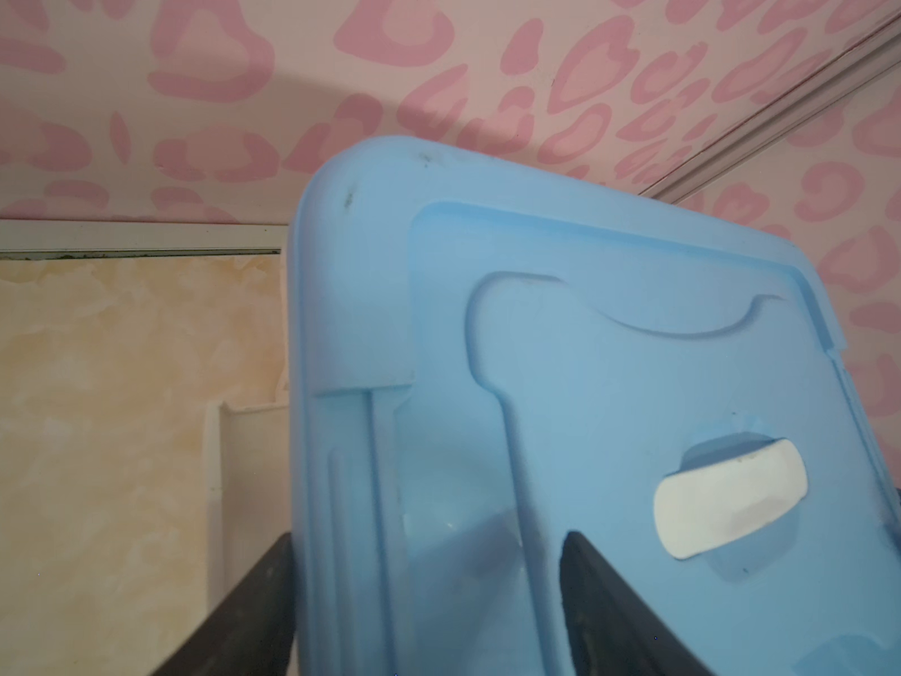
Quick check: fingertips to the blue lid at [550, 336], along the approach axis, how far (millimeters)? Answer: About 48 millimeters along the axis.
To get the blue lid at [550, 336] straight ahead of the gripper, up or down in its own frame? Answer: In the gripper frame, pointing straight at the blue lid at [550, 336] requires the gripper to move up.
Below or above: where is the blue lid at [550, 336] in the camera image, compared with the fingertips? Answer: The blue lid at [550, 336] appears above the fingertips in the camera image.
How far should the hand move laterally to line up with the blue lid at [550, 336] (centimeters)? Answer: For the blue lid at [550, 336]: 4.1 centimeters to the right.
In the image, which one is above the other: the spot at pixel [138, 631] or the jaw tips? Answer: The jaw tips appear above the spot at pixel [138, 631] in the image.
